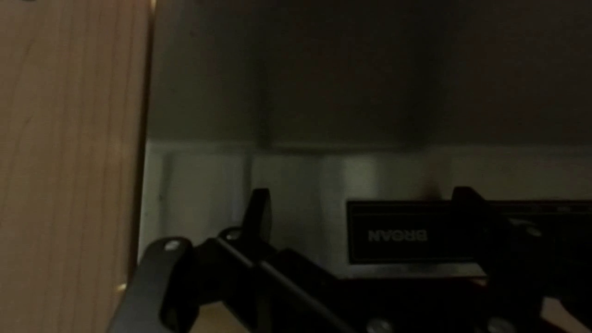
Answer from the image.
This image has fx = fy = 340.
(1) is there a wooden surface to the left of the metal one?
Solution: yes, there's a light wooden surface on the left side.
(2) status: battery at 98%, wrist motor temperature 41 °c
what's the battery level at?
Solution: 98%
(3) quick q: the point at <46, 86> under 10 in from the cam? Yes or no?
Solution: Yes.
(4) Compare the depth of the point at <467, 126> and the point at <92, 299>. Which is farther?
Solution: point at <467, 126>
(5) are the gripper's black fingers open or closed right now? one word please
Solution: open
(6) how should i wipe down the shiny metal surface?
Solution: gently, with a soft damp cloth
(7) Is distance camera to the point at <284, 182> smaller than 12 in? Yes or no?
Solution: Yes.
